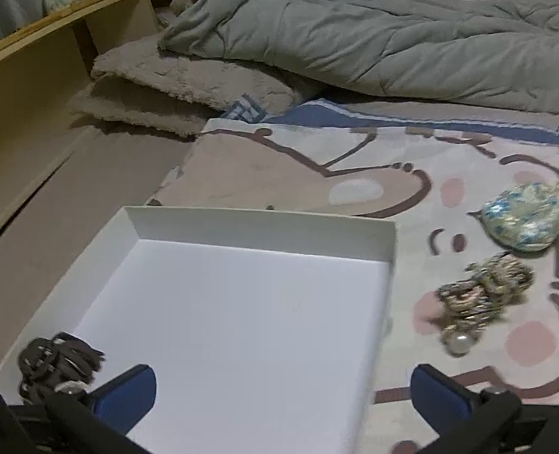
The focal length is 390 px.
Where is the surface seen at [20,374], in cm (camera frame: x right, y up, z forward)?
(-24.3, -12.9, 29.1)

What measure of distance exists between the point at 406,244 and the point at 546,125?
0.366 metres

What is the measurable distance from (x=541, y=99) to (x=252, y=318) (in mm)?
601

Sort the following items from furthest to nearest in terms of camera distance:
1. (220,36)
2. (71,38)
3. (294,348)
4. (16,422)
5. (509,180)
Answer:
(71,38) > (220,36) > (509,180) > (294,348) > (16,422)

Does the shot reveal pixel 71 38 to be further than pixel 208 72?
Yes

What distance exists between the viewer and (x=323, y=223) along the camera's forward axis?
36.2 cm

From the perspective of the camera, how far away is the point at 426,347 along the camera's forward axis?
28.0cm

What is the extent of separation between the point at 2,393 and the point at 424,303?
386mm

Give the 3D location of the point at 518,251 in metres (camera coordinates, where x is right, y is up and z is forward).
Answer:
(0.229, -0.018, 0.329)

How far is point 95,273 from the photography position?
399 millimetres

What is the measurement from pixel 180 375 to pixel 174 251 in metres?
0.163

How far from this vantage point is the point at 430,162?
45.1cm

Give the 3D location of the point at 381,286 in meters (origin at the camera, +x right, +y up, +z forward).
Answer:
(0.091, -0.052, 0.341)

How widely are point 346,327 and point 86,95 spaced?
0.755 meters

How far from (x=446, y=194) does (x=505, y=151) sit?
0.400 ft

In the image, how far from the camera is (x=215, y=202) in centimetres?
49.5

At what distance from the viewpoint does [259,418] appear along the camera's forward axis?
0.264 m

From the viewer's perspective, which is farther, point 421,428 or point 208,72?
point 208,72

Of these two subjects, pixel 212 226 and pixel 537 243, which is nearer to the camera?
pixel 537 243

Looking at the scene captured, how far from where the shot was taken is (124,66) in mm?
668

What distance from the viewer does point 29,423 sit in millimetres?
69

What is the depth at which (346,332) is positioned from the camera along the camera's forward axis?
1.019 feet

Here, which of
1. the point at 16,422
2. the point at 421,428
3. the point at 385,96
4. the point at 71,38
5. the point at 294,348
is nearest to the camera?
the point at 16,422
